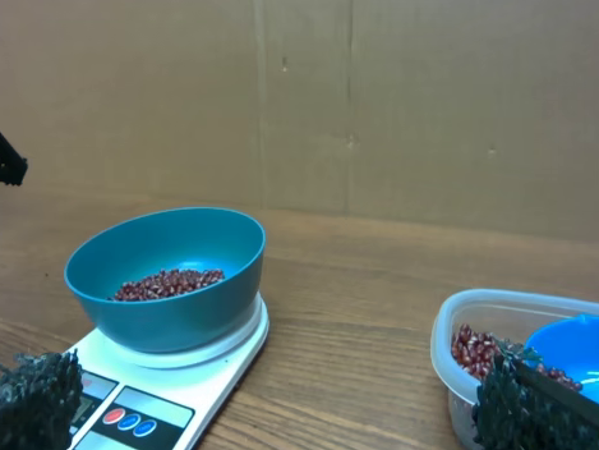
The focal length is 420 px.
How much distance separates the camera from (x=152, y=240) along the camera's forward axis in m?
0.422

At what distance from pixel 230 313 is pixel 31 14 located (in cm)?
74.1

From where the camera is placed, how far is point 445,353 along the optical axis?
0.875 feet

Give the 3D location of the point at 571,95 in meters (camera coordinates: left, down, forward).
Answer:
(-0.325, -0.155, 0.503)

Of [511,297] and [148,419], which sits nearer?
[148,419]

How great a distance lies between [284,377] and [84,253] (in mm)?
206

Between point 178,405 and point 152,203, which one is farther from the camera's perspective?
point 152,203

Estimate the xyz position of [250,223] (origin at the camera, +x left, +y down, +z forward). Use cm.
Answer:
(4.6, -0.2, 38.9)

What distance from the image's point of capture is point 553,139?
52.7 cm

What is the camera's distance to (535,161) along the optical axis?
544 millimetres

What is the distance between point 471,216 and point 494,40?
23.1 cm

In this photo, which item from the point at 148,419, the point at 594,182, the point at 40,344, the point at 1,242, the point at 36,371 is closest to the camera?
the point at 36,371

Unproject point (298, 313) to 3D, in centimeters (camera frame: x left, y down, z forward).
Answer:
(0.2, 9.2, 43.0)

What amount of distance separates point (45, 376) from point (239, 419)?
261 millimetres

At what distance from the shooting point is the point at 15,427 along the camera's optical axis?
71 millimetres

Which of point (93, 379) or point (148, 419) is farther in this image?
point (93, 379)

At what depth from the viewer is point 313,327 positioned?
1.344ft

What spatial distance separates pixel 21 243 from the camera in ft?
2.023

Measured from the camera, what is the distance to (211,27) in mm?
622

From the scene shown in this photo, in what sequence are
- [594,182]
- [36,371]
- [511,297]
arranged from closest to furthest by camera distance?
[36,371] → [511,297] → [594,182]

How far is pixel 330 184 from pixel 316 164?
0.039m

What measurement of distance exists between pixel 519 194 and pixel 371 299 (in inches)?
10.84

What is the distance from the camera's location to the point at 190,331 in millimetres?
307
